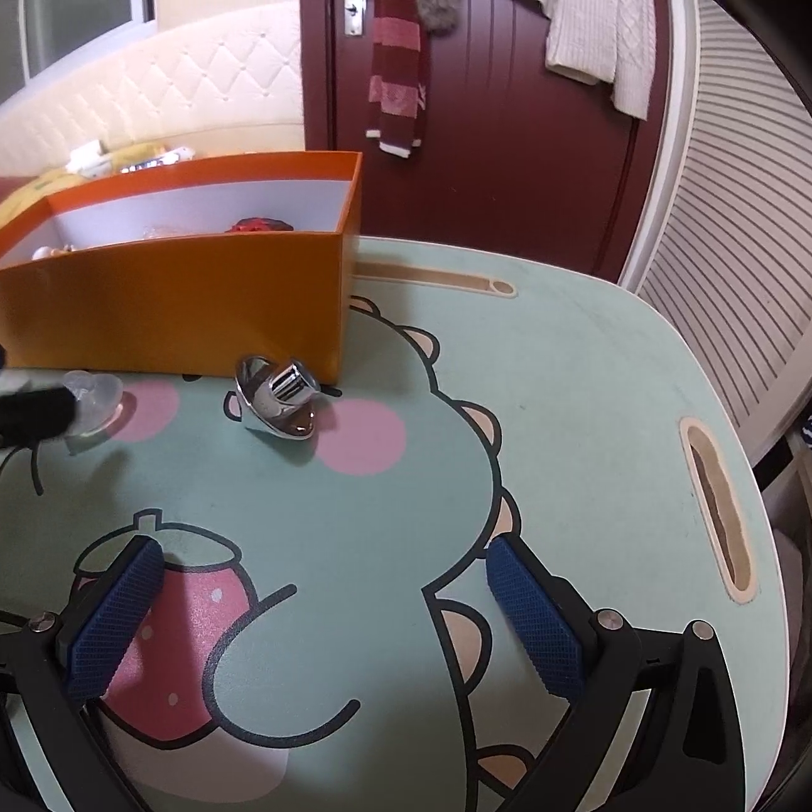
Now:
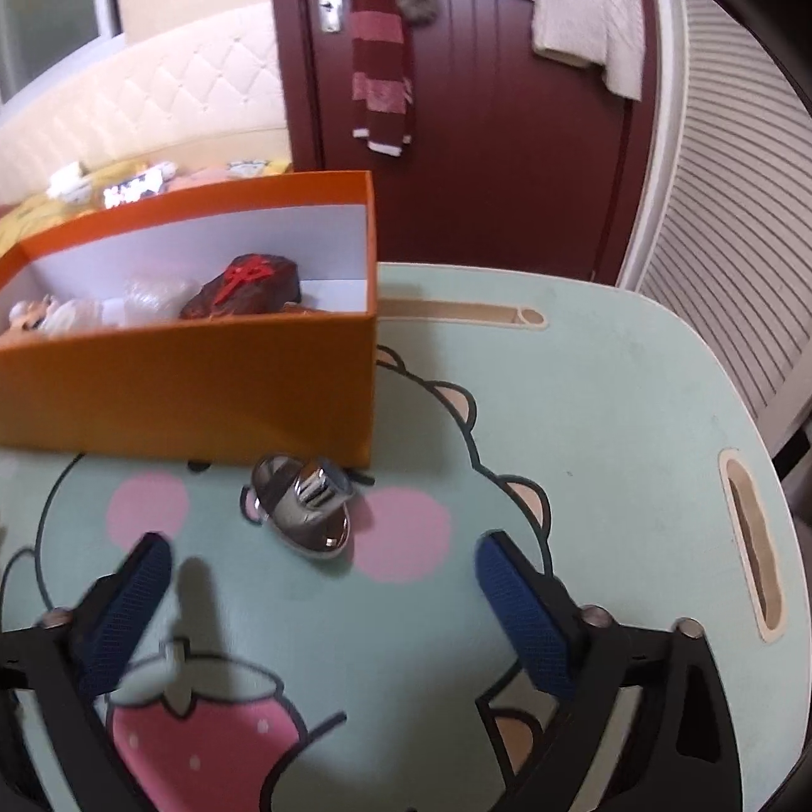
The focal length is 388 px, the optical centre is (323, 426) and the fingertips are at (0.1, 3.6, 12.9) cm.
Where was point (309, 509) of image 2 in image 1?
[281, 402]
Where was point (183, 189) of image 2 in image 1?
[199, 158]
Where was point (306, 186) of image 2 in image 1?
[305, 162]
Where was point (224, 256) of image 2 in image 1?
[230, 219]
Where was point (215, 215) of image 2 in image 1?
[222, 183]
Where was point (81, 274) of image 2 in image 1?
[98, 230]
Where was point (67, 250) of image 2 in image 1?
[86, 207]
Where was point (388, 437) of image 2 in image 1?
[357, 363]
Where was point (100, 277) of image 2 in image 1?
[115, 233]
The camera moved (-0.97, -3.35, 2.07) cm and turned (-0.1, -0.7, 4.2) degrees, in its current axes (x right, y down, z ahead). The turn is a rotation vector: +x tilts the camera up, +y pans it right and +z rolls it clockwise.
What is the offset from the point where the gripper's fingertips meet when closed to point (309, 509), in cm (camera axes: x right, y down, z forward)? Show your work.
Same point in image 1: (281, 402)
Lens distortion: small
With the camera's turn undone = (281, 402) rotated by (0.1, 0.7, -4.2) degrees = (284, 404)
Disparity in y = 404 − 509 = -105 px
Pixels from centre = 404 − 426 = -22 px
Depth = (focal length × move down − pixels from centre × move ahead) ÷ disparity = (388 × (-3.35) − (-22) × 2.07) ÷ (-105) = (-1299.8 − (-45.54)) ÷ (-105) = -1254.26 ÷ (-105) = 11.9 cm
Right of the camera = (x − centre x) × depth ÷ focal length = (309 − 323) × 11.9 ÷ 388 = -0.4 cm
Down from the camera = (y − centre y) × depth ÷ focal length = (509 − 426) × 11.9 ÷ 388 = 2.5 cm
Offset = (right, down, depth) − fingertips = (-0.4, 2.5, 11.9) − (0.1, 3.6, 12.9) = (-0.5, -1.1, -1.0) cm
Would closing now pinch that exact spot? maybe
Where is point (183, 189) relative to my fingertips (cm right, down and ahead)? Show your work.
Same point in image 1: (199, 158)
Lens distortion: too large to triangulate
Estimated depth ≈ 16.8 cm
Right of the camera ≈ -7.4 cm
Down from the camera ≈ -12.6 cm
Offset = (right, down, depth) − fingertips = (-7.4, -12.6, 16.8) − (0.1, 3.6, 12.9) = (-7.5, -16.2, 3.9) cm
Would closing now pinch that exact spot? no
